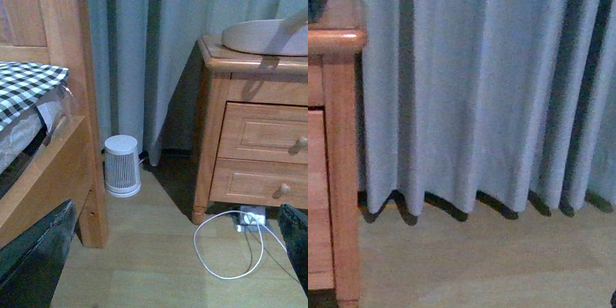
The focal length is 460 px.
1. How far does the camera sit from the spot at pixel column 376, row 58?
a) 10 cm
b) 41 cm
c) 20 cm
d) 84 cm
d)
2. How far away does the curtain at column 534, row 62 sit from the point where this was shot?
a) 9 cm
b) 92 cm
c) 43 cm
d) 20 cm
b)
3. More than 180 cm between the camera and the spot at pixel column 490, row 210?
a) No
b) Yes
a)
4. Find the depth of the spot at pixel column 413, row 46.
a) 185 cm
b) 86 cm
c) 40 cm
b)
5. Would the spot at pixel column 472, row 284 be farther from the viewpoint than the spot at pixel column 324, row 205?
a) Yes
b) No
a)
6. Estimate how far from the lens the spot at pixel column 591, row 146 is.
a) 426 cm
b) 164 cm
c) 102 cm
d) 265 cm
c)
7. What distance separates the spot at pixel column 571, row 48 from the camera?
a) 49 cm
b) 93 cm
b)
